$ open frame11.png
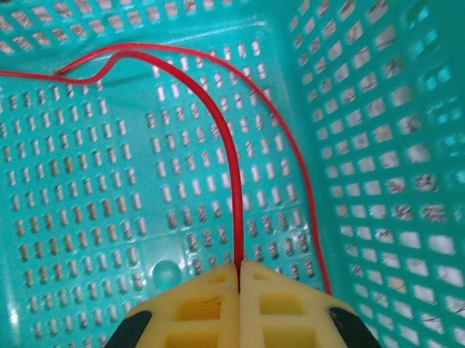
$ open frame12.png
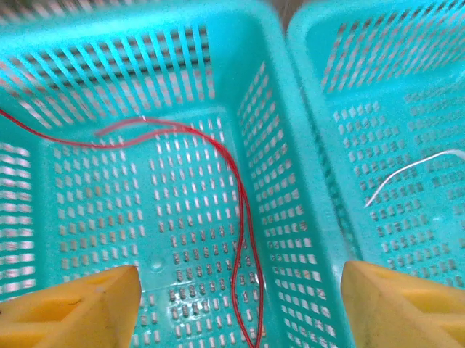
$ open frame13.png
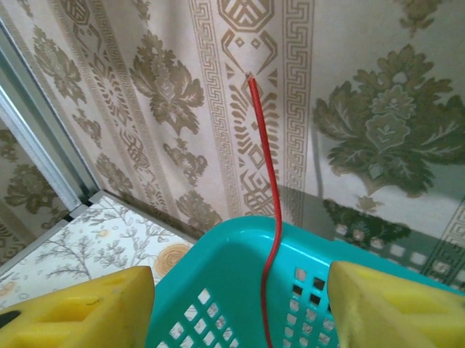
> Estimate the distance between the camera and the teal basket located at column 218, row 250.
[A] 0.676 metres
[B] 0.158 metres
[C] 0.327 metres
[B]
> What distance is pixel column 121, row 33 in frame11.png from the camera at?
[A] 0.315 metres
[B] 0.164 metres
[B]
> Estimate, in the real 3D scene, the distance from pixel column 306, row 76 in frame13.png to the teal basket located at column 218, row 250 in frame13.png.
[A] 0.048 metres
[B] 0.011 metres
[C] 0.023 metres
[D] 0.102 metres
[D]
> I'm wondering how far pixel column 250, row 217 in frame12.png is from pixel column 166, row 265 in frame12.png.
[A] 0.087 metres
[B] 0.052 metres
[A]
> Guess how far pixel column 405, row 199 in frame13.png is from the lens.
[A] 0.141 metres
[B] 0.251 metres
[A]
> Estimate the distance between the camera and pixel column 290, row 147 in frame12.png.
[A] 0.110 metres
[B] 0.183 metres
[B]
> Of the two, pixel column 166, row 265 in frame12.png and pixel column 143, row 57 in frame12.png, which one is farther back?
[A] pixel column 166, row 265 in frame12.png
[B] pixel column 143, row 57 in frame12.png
[A]
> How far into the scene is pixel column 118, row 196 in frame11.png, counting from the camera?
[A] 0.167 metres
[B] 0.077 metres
[A]
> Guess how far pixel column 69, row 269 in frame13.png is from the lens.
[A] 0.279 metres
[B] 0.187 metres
[A]
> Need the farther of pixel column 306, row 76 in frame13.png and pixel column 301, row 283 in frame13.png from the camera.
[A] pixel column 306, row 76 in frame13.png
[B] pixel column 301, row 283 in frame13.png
[B]
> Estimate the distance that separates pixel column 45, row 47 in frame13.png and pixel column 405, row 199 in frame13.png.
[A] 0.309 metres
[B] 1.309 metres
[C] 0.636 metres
[A]
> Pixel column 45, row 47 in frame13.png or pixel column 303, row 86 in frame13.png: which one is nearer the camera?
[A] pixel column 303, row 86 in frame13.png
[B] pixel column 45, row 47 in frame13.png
[A]
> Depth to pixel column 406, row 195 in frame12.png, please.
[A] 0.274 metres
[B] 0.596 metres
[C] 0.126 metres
[A]
